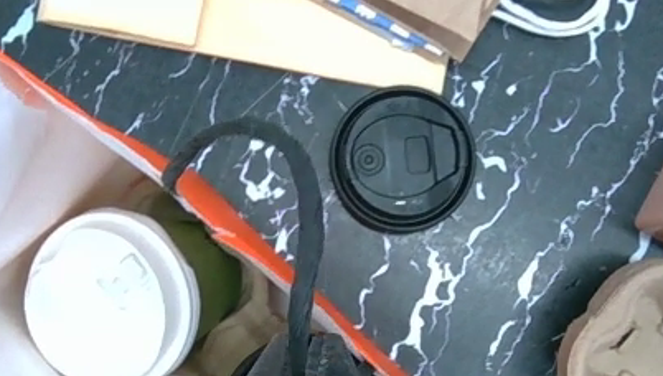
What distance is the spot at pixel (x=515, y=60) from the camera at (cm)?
It's about 46.7 centimetres away.
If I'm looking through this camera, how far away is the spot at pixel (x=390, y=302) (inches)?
18.0 inches.
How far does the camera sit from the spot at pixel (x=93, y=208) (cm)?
35.9 centimetres or so.
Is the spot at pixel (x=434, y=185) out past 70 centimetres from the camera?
No
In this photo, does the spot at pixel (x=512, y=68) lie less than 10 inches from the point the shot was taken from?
No
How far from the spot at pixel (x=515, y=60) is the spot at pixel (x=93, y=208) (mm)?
276 millimetres
